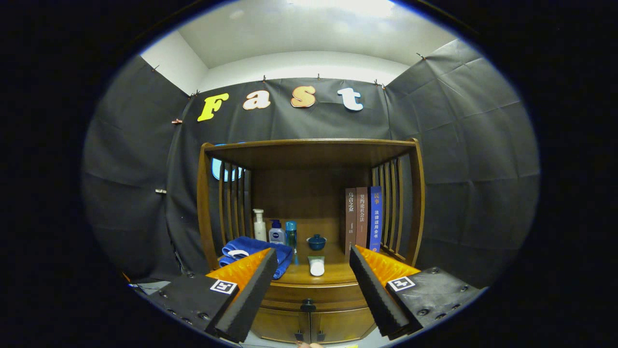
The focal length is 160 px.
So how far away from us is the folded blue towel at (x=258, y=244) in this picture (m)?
roughly 0.421 m
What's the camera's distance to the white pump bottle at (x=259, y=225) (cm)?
roughly 52.0 cm
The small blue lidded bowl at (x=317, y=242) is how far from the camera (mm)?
roughly 514 mm
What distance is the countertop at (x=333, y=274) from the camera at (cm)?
roughly 33.9 cm
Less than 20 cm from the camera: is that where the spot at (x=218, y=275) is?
yep
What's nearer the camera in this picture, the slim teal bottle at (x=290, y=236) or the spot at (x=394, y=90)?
the slim teal bottle at (x=290, y=236)
